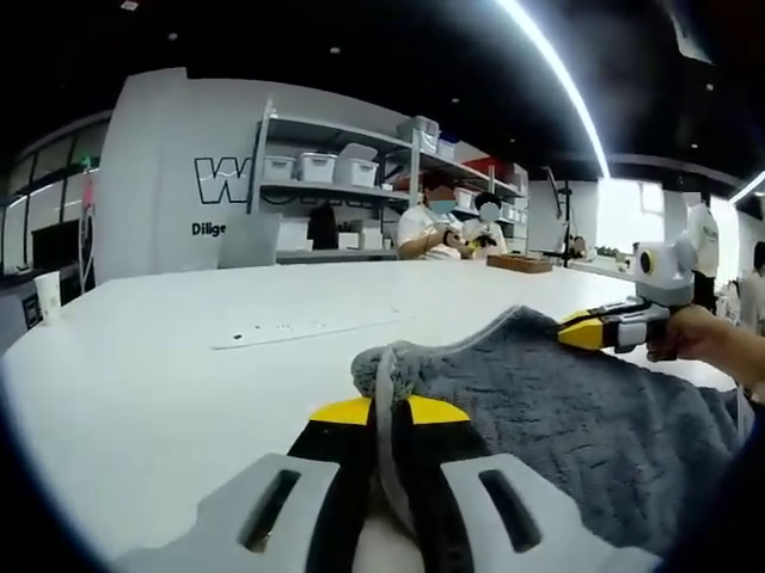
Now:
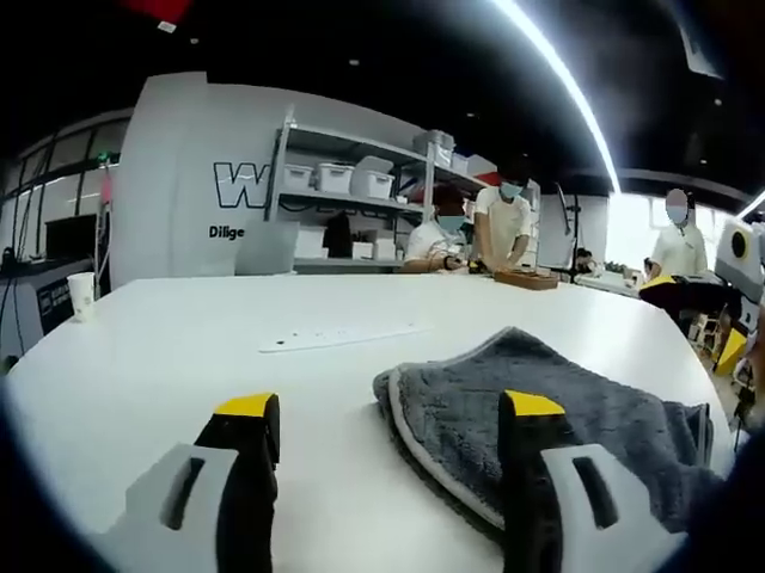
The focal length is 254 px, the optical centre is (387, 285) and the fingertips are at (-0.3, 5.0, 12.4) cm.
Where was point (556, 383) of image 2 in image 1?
[583, 375]
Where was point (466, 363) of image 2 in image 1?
[468, 352]
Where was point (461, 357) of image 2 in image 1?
[461, 344]
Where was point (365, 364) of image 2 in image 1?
[339, 356]
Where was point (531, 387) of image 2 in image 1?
[552, 381]
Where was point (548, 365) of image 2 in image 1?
[568, 353]
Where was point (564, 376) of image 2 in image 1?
[590, 366]
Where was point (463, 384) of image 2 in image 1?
[465, 382]
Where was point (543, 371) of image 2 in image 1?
[564, 361]
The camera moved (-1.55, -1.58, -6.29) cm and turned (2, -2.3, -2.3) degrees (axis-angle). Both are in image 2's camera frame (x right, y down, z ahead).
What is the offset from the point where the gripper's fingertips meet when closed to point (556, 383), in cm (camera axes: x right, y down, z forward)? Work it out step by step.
In image 1: (583, 375)
Lens distortion: too large to triangulate
Estimated depth ≈ 22.2 cm
Right of the camera ≈ 19.0 cm
Down from the camera ≈ 11.1 cm
From the fingertips = (right, down, depth) - fingertips = (19.0, 11.1, 22.2) - (-0.3, 5.0, 12.4) = (19.3, 6.1, 9.8) cm
Between the fingers? no
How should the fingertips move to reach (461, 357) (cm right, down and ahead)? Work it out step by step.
In image 1: (461, 344)
Lens distortion: small
With the camera's turn undone = (461, 344) rotated by (-2, 2.3, 2.3) degrees = (470, 357)
Shift in x = 470 - 461 = 9 px, too small to triangulate
Estimated depth ≈ 27.0 cm
Right of the camera ≈ 8.5 cm
Down from the camera ≈ 8.2 cm
From the fingertips = (right, down, depth) - fingertips = (8.5, 8.2, 27.0) - (-0.3, 5.0, 12.4) = (8.8, 3.2, 14.6) cm
Between the fingers? no
